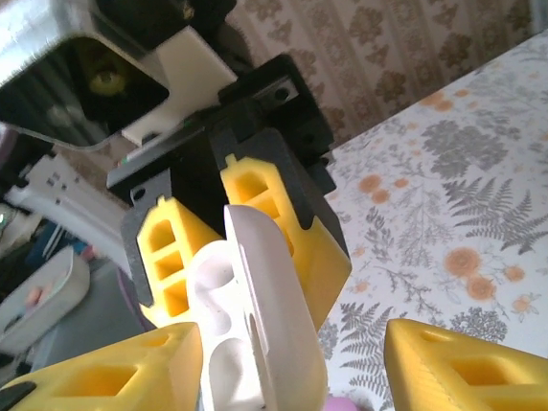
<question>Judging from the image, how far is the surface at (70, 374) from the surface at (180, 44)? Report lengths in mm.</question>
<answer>108mm</answer>
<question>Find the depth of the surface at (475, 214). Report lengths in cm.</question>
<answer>47.9cm</answer>
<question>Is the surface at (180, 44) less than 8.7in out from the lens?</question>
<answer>yes</answer>
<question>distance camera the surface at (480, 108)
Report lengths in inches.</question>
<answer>23.6in</answer>
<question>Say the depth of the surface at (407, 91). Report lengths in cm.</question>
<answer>76.5cm</answer>
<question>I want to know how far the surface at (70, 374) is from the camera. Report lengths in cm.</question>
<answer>6.9cm</answer>
